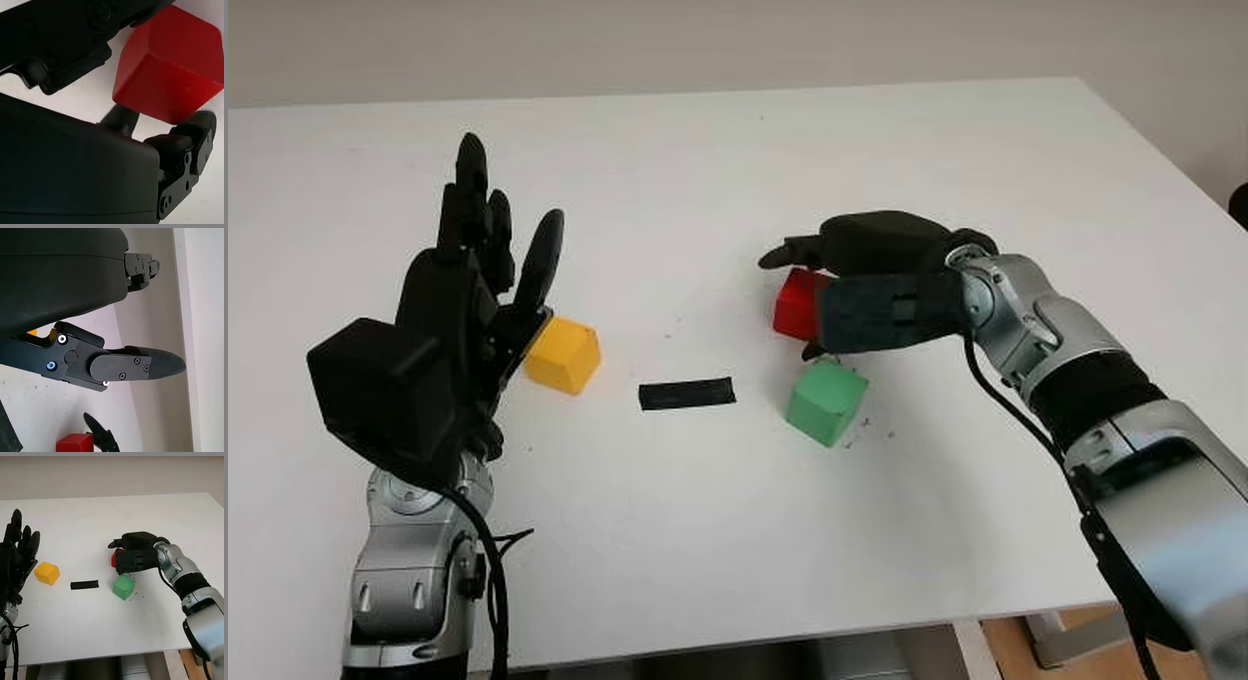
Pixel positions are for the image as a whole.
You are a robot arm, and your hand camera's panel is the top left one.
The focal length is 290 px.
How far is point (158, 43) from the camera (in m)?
0.14
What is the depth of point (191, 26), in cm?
16.3
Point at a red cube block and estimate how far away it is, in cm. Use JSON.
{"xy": [171, 71], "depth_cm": 14.1}
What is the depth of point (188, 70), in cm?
14.1
